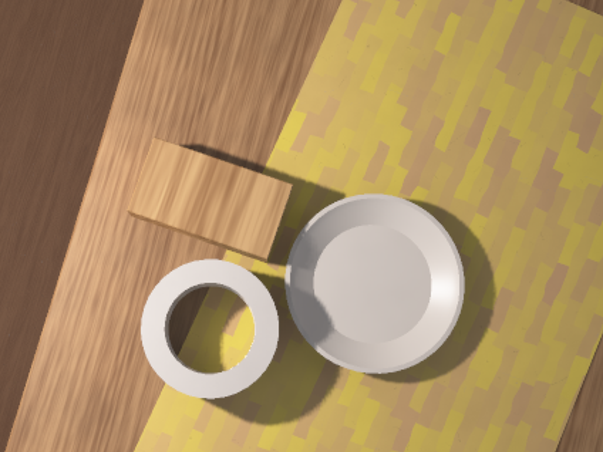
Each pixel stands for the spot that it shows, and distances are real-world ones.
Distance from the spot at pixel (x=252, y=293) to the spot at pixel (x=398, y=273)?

around 14 centimeters

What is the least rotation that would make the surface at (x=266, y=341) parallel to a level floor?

around 0°

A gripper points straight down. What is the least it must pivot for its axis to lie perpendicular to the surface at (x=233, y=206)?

around 0°

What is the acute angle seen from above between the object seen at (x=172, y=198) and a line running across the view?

around 19°

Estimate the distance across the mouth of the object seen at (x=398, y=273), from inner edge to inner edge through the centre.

around 15 centimeters

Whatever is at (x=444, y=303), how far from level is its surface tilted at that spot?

around 35°

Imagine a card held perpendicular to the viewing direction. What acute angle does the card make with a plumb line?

around 83°

